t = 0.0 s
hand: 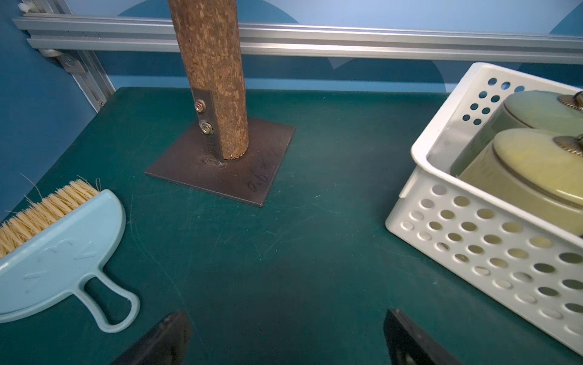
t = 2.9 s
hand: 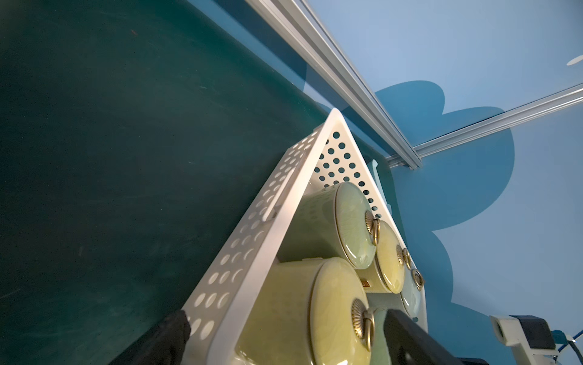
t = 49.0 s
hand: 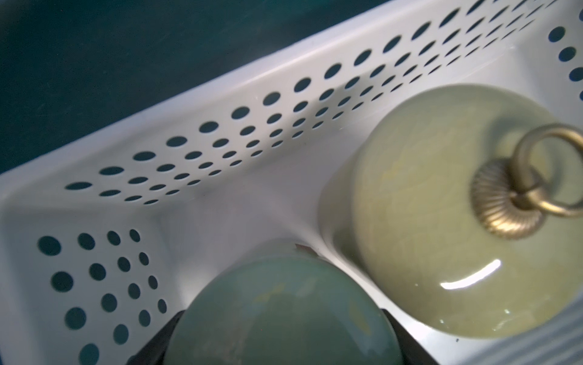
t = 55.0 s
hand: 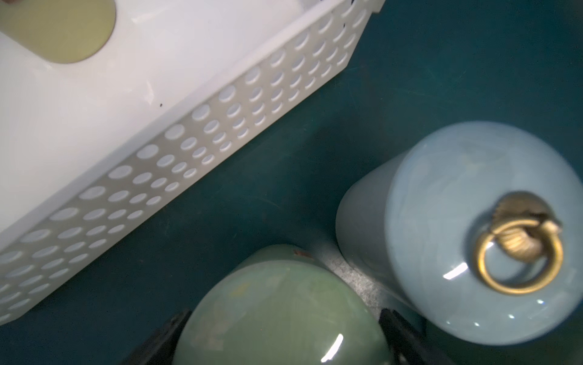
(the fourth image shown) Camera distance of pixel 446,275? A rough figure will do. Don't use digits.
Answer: Sixty-nine millimetres.
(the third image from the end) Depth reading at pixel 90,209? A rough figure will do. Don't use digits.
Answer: One hundred sixteen millimetres.
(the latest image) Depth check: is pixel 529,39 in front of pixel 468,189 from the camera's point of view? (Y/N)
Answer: N.
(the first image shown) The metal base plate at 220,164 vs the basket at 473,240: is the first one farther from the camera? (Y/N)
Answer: Y.
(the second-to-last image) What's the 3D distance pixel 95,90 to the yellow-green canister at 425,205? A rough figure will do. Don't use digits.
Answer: Two hundred twenty-nine millimetres.
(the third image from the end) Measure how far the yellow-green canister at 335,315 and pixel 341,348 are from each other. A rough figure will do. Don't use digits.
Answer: Sixteen millimetres.
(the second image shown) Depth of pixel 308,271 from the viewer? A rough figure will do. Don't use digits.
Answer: One hundred thirty-seven millimetres.
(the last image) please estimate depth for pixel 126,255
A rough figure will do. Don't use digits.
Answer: One hundred forty-seven millimetres.
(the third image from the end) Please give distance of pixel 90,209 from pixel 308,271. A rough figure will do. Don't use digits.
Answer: One hundred thirty-seven millimetres.
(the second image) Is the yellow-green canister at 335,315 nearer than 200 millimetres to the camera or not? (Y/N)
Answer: Y.
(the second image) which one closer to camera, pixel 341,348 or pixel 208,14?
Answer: Pixel 341,348.
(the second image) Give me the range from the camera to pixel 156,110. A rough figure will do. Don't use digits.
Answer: One hundred sixty-two millimetres.
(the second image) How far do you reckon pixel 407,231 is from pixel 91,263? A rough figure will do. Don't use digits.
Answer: Eight hundred six millimetres.
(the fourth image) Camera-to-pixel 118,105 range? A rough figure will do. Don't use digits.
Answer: One hundred sixty-three millimetres.
